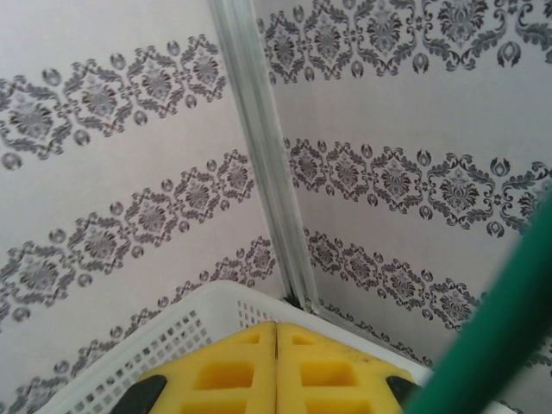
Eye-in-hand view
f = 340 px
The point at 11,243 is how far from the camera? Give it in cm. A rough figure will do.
30
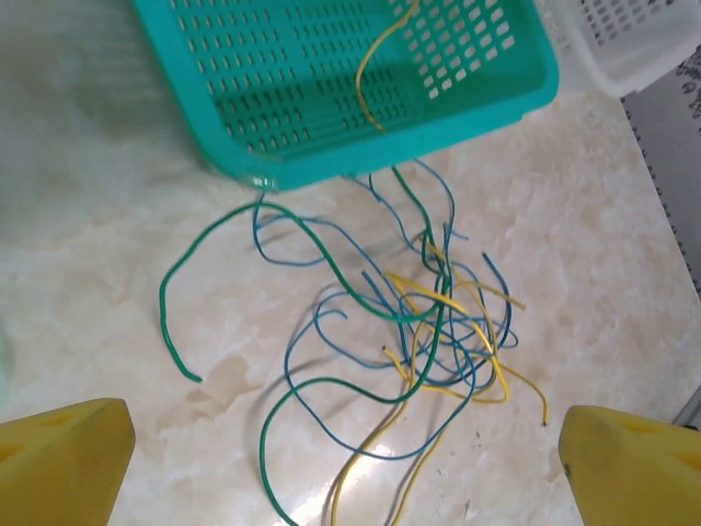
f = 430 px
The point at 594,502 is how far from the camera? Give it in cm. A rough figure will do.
8
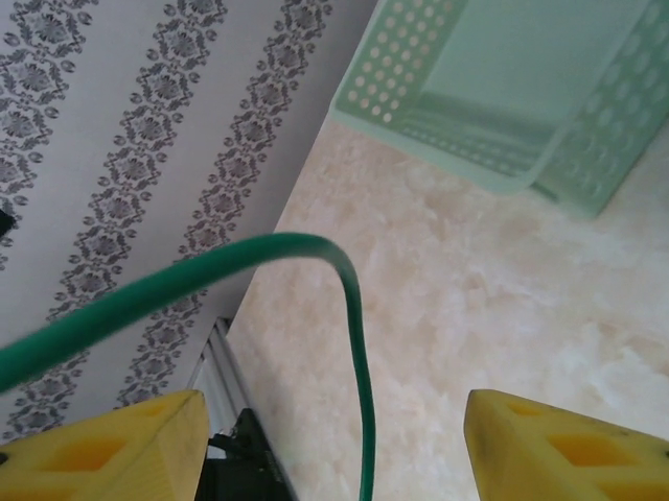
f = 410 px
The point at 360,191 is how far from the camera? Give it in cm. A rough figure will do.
47
